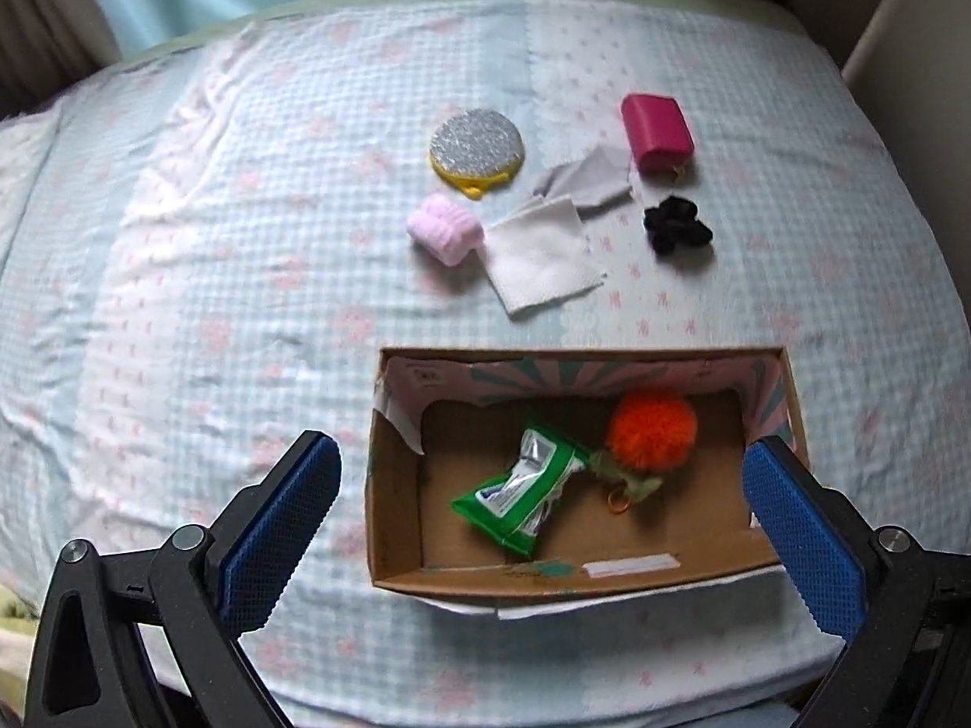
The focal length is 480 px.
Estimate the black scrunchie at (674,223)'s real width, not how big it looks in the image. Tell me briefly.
Something like 5.3cm.
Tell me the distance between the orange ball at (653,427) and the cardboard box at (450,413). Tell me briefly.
Close to 16.9cm.
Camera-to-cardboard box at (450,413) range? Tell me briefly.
39.6cm, roughly.
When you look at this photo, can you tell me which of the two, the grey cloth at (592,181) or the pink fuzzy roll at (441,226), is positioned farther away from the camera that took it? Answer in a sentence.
I think the grey cloth.
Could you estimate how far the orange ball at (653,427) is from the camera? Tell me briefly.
Close to 35.0cm.
